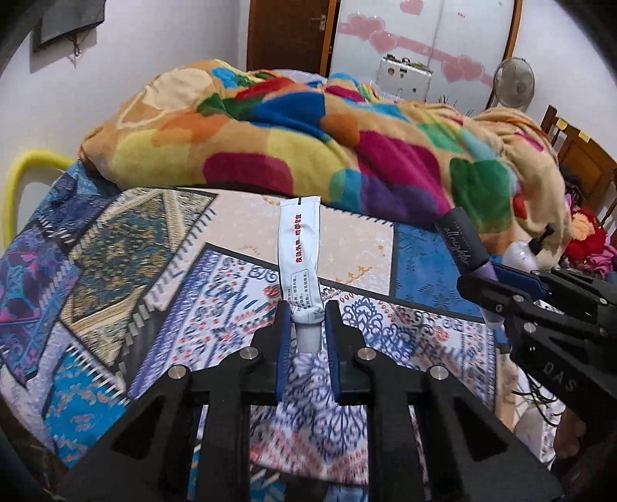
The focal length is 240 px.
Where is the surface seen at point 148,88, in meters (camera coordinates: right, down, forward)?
(-0.400, -0.399, 0.381)

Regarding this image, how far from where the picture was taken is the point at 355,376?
0.223ft

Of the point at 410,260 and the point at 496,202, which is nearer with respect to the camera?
the point at 410,260

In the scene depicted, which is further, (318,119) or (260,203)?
(318,119)

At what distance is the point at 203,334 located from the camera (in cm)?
17.4

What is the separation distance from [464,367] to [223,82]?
2.361ft

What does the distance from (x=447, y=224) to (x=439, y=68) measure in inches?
81.71

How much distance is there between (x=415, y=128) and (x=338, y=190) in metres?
0.185

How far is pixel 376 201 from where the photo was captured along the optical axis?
319 mm

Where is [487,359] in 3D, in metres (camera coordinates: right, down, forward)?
(0.183, 0.113, 0.171)

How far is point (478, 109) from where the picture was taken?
1.413 meters

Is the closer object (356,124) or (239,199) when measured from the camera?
(239,199)

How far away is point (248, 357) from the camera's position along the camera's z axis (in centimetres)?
7.4

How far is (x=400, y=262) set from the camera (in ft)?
0.790

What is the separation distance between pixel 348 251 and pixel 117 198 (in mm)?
350

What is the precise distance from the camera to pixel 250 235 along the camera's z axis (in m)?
0.244

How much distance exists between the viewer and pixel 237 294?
201 millimetres
